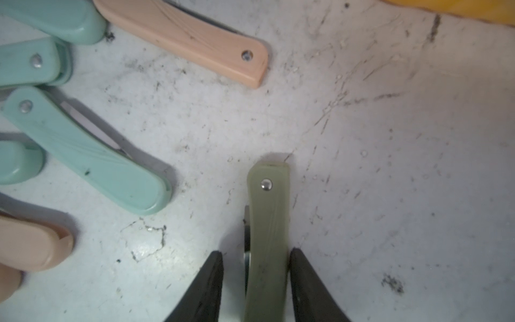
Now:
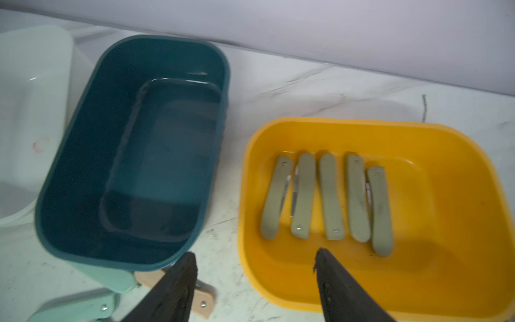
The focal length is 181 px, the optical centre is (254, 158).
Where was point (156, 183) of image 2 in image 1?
out of view
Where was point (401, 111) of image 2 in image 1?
out of view
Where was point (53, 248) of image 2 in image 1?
out of view
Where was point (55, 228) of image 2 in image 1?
out of view
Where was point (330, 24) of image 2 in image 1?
out of view
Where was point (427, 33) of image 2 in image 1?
out of view
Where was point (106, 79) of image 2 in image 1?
out of view
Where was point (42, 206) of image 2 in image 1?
out of view
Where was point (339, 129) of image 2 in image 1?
out of view
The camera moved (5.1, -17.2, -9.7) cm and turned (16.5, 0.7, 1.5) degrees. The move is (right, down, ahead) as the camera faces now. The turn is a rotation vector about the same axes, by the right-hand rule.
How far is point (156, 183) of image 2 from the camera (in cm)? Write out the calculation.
In image 1: out of view, so can't triangulate
Depth by eye ≈ 24.6 cm
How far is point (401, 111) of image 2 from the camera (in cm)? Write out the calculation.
In image 1: out of view, so can't triangulate
Depth by eye ≈ 27.2 cm
